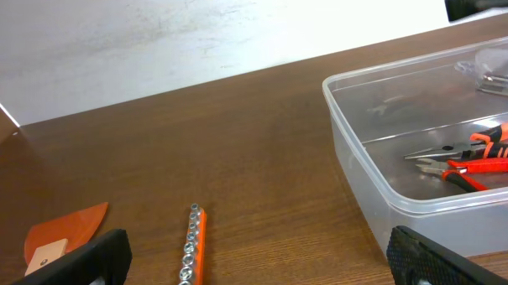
the container at (408,106) left-right relation to gripper - right
remaining gripper advance to the pliers at (463,150) - 19.1 centimetres
L/R offset from the fingertips to the orange scraper at (74,227) - 23.1 centimetres to the left
required lateral move for the pliers at (463,150) - right
